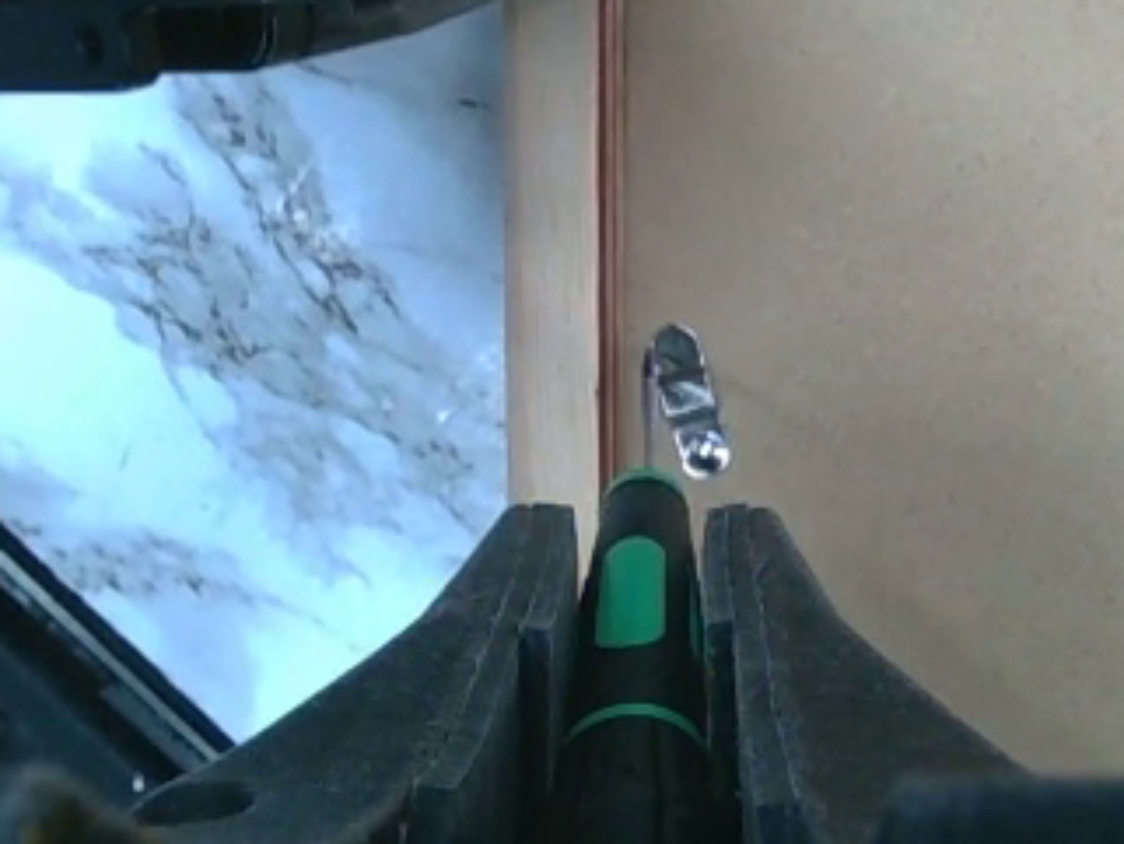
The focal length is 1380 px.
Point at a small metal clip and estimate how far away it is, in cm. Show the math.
Location: (677, 379)
Endpoints: (683, 326), (688, 473)
Apparent size = √((688 - 683)² + (473 - 326)²) = 147 px
Real size ≈ 2.2 cm
Distance from the camera = focal length × real size / apparent size = 1380 × 2.2 / 147 = 20.7 cm
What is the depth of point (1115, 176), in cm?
19.7
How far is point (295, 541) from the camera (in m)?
0.233
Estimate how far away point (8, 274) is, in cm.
23.9
